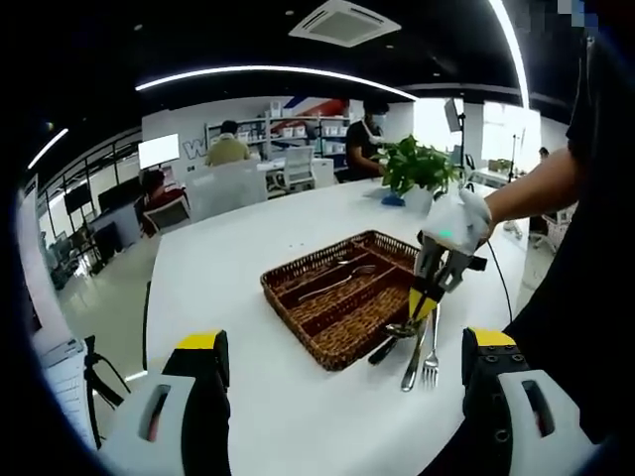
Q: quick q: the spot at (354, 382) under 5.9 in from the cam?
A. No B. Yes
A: A
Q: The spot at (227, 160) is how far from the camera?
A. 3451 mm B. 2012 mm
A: B
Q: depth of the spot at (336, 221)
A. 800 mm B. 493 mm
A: A
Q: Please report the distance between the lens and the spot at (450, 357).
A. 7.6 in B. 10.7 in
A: B
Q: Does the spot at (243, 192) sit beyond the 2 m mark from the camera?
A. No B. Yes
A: A
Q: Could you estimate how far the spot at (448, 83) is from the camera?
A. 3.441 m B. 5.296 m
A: A
